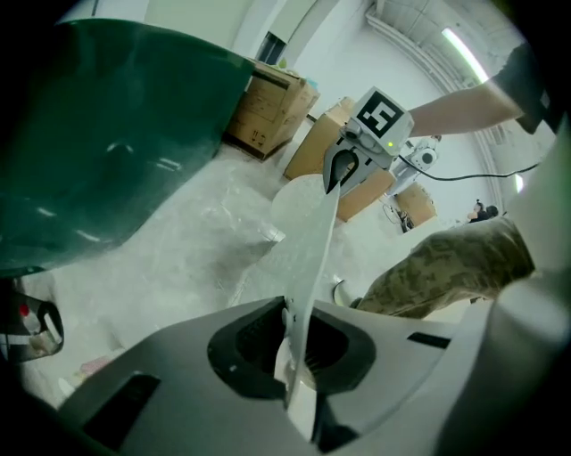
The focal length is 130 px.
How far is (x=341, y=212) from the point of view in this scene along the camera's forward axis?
0.91 meters

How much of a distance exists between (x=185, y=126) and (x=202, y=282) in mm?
503

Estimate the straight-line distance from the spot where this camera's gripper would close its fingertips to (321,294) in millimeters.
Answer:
554

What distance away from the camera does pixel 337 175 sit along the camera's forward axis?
9.50 inches

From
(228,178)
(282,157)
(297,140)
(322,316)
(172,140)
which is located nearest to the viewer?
(322,316)

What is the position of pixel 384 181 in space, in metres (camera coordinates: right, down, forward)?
(0.568, -0.274, 0.646)

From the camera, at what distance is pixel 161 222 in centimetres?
40.4

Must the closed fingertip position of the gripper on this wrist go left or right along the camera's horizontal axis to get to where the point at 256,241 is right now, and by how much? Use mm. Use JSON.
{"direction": "left", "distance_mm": 126}

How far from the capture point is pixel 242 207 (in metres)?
0.60

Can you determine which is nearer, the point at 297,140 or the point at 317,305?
the point at 317,305

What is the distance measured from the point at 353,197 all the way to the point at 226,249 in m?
0.78

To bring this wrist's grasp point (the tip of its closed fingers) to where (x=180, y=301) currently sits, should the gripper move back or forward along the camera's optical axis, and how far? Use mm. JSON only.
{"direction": "forward", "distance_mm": 217}

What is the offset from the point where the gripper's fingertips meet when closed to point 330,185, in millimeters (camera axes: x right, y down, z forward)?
(79, -135, 131)

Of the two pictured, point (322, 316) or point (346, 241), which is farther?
point (346, 241)

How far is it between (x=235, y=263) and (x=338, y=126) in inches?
31.10

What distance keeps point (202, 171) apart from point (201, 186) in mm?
115

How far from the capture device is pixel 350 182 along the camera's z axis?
21.9cm

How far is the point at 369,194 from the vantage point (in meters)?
0.74

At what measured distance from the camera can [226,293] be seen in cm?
40.5

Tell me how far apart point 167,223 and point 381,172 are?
1038 mm

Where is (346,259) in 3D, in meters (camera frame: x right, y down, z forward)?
(0.383, 0.191, 0.780)

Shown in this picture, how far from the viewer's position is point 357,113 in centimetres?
15.9

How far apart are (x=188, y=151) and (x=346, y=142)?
530 mm

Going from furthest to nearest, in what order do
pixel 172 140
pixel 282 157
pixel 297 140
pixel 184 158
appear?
pixel 297 140, pixel 282 157, pixel 184 158, pixel 172 140

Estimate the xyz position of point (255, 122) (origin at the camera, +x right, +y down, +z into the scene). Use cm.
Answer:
(-16.9, -62.3, 65.6)

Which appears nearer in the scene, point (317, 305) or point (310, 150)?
point (317, 305)

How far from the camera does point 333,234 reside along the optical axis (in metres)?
0.83
